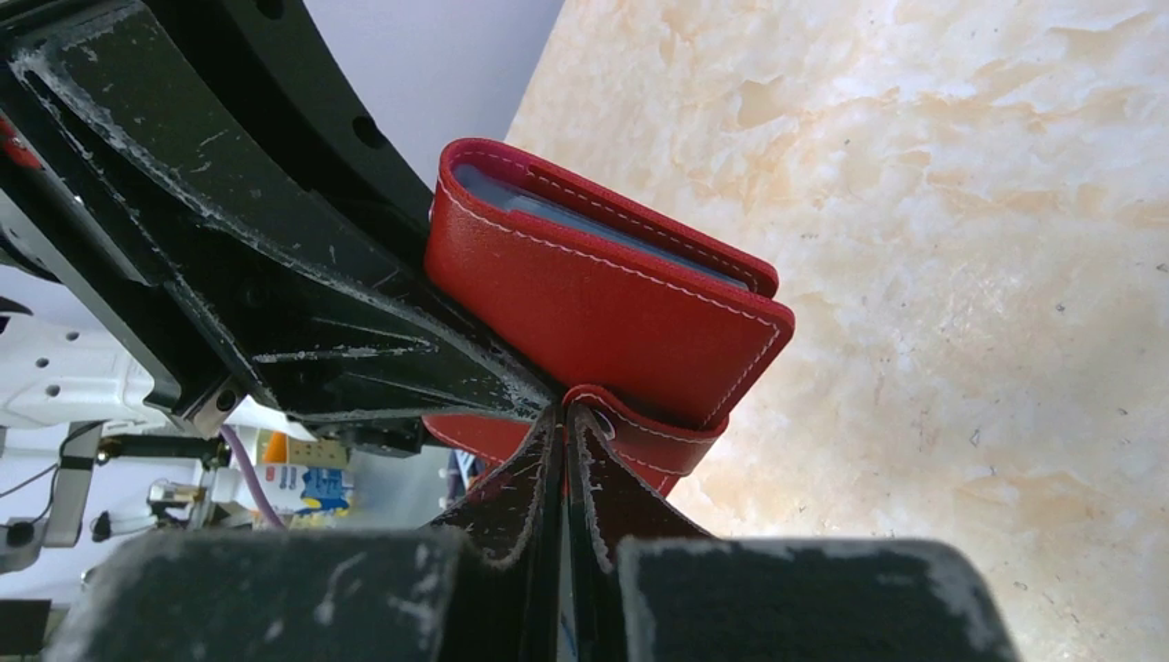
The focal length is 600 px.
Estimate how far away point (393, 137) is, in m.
0.630
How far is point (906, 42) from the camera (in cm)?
25.6
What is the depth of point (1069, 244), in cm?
19.2
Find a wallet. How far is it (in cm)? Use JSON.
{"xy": [630, 304], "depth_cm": 11.9}
